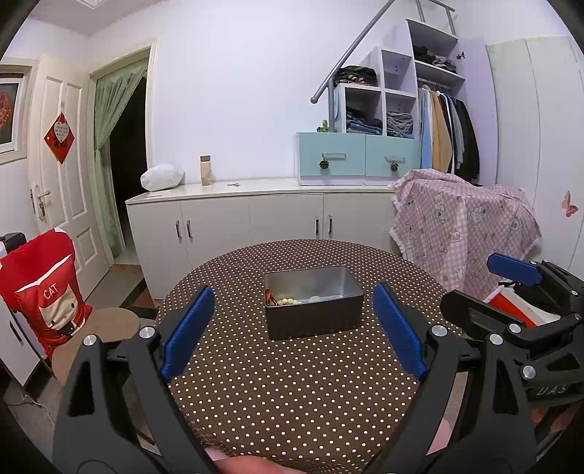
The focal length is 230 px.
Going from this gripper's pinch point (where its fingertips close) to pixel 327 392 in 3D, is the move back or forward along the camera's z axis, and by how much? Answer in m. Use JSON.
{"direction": "forward", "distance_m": 0.082}

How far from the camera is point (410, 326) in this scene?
0.248 feet

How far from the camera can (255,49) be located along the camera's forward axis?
3.971 ft

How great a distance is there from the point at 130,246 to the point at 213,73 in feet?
6.497

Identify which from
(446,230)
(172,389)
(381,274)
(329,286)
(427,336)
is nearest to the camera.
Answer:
(427,336)

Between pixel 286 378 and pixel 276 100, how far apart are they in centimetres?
151.9

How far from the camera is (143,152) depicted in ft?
5.563

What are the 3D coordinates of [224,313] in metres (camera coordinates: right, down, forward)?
(-0.119, 0.151, 0.355)

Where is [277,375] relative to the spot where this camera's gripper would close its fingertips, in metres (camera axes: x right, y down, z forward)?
(-0.020, 0.154, 0.108)

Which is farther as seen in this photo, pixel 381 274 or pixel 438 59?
pixel 438 59

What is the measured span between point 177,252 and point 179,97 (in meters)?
1.101

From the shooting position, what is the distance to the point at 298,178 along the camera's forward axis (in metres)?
1.187

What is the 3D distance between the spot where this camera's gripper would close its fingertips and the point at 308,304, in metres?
0.170

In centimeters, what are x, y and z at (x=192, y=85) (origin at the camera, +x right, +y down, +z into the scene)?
(-72.1, -100.1, 127.4)

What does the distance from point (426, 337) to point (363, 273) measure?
16.44 inches

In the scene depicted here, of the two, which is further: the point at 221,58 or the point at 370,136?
the point at 221,58

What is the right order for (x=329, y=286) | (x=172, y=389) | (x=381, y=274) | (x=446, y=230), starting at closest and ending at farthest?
(x=172, y=389), (x=329, y=286), (x=381, y=274), (x=446, y=230)

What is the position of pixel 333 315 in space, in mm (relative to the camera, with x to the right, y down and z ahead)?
(56, 127, 298)

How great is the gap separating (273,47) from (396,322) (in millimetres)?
1720

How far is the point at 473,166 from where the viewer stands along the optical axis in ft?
3.545

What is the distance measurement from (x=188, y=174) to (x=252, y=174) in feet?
1.563

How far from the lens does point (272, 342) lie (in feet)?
0.972

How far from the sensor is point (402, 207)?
1.105 metres

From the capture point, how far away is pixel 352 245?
60.6 centimetres

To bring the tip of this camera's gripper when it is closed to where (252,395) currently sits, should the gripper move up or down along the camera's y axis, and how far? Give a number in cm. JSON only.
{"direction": "down", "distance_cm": 16.5}

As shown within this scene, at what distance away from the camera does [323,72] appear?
128.8cm

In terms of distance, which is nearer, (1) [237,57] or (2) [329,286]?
(2) [329,286]
